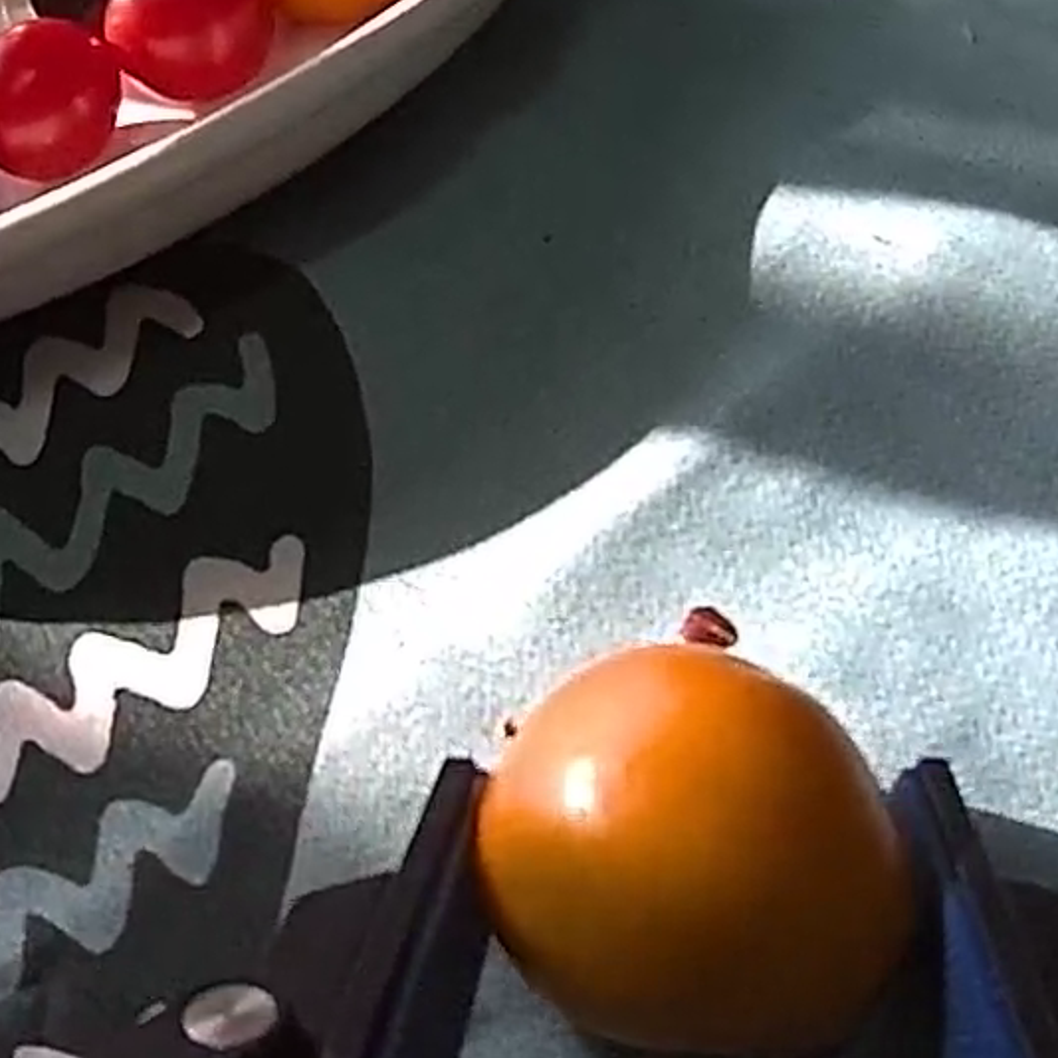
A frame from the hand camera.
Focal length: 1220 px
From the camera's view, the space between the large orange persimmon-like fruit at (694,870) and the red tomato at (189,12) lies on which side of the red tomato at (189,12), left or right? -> Right.
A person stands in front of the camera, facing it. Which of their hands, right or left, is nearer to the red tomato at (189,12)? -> Right.
